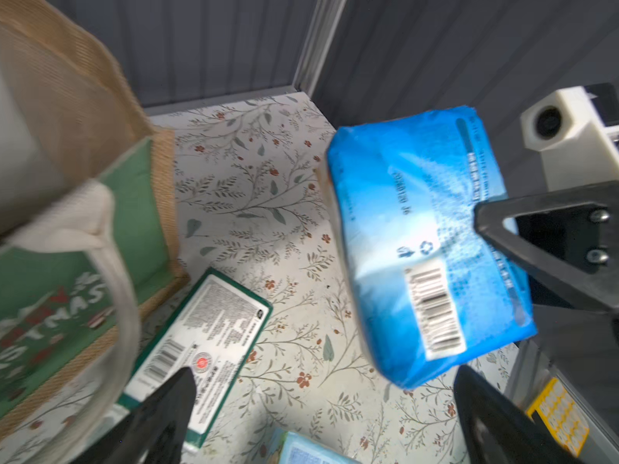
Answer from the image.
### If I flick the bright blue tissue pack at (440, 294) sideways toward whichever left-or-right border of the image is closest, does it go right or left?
Right

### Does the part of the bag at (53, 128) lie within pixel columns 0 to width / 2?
Yes

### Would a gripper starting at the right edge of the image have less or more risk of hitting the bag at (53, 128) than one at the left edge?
Less

